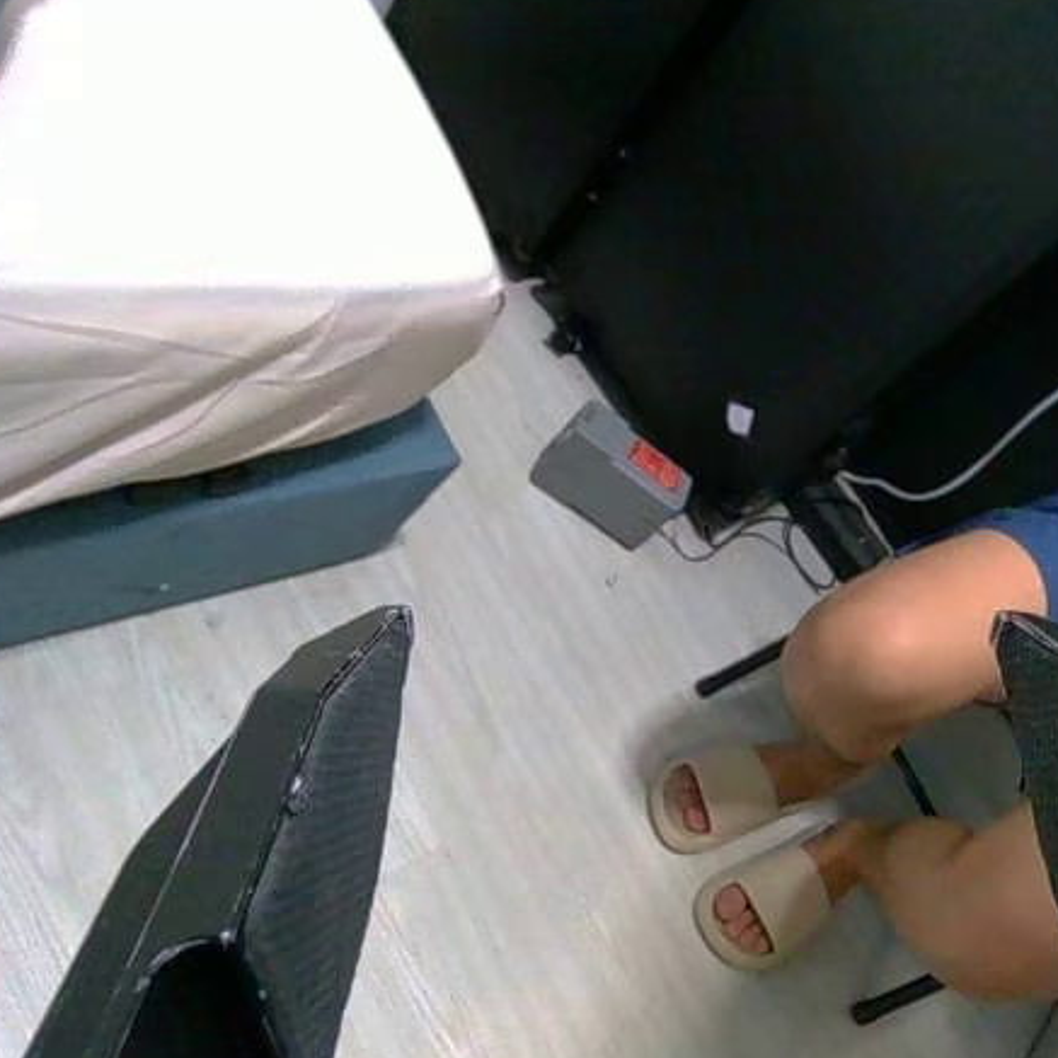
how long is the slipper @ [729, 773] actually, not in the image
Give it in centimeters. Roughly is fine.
14 centimetres.
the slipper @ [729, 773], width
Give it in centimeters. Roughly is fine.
10 centimetres.
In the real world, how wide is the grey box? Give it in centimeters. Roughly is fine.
17 centimetres.
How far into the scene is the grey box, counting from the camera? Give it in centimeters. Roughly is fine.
120 centimetres.
